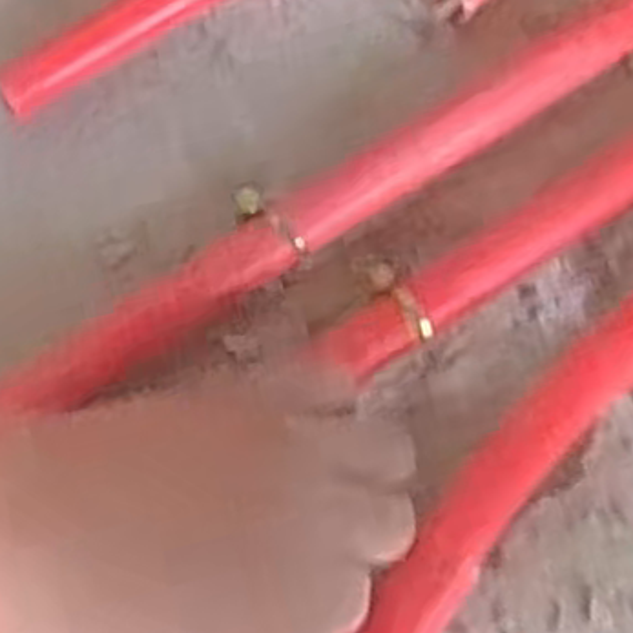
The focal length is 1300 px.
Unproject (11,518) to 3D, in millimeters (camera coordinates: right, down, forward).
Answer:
(-81, 54, 350)

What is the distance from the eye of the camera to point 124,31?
45.5 centimetres

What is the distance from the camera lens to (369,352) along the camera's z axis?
0.44 meters

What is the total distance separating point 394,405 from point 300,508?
4.06 inches

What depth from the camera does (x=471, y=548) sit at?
16.19 inches

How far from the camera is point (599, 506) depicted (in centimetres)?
44.6

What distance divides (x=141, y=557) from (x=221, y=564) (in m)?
0.02

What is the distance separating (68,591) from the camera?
1.189 ft

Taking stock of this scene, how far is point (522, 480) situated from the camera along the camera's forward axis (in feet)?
1.37

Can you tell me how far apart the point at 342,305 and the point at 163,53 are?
114mm

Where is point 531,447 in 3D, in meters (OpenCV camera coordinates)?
(0.065, 0.039, 0.417)

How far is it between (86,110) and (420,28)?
0.13 meters

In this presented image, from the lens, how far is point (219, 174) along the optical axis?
1.516ft

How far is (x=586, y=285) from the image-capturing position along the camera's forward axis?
1.538 ft

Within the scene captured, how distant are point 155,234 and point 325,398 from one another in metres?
0.10

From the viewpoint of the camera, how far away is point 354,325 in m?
0.44

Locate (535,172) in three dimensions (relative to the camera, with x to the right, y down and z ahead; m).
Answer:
(0.077, -0.052, 0.469)

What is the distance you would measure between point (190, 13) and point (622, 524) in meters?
0.23
